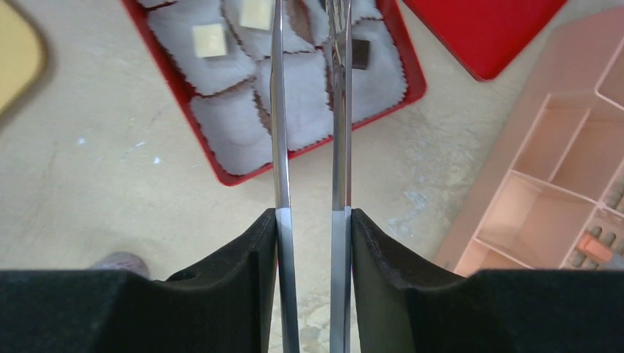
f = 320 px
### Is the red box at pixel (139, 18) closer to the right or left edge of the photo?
Left.

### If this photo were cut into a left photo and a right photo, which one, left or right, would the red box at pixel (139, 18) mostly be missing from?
Right.

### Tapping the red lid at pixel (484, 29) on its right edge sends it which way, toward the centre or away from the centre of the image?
Toward the centre.

